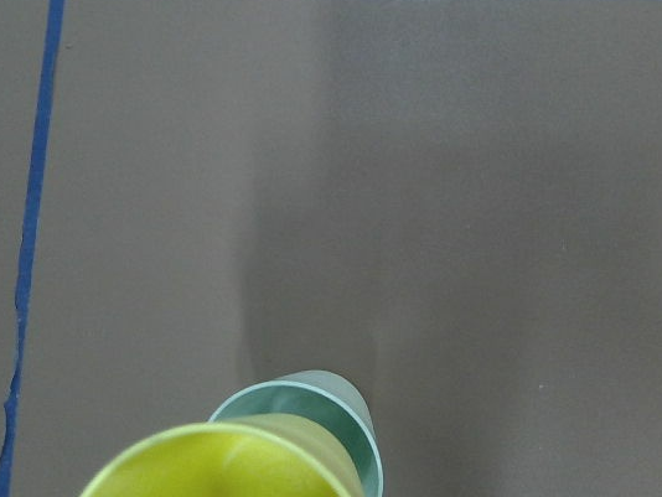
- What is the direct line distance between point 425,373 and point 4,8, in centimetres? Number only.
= 34.1
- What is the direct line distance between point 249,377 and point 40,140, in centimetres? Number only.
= 19.3
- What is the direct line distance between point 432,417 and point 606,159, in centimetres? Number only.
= 16.6
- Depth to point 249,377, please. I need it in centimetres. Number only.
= 32.4
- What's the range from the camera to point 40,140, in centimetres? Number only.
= 34.6
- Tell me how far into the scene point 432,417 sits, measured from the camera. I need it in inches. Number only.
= 12.2
